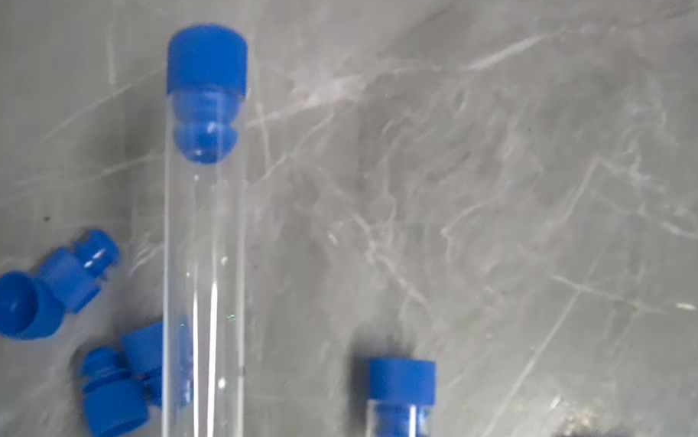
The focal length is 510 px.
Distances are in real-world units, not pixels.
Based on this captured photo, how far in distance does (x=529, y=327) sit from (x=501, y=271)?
0.015 m

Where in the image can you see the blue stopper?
(206, 60)

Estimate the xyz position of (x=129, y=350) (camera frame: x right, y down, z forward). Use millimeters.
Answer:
(-54, 30, 117)

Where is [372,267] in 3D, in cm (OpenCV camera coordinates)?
(0.5, 1.3, 14.3)

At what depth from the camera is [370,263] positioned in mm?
143

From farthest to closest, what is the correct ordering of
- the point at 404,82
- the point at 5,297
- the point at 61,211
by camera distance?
1. the point at 404,82
2. the point at 61,211
3. the point at 5,297

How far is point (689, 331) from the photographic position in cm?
15.0

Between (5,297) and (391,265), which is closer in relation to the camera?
(5,297)

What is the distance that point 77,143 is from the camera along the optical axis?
14.0 cm

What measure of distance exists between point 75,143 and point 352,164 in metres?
0.080

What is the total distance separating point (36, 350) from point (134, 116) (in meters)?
0.069

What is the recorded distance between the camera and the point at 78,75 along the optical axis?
145 mm

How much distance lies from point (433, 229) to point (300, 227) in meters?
0.035

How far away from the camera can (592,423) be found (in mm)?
141

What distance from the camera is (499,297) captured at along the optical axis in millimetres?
146

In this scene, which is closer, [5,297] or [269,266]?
[5,297]

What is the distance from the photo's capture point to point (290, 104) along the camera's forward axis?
0.152m

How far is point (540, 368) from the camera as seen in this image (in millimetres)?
143
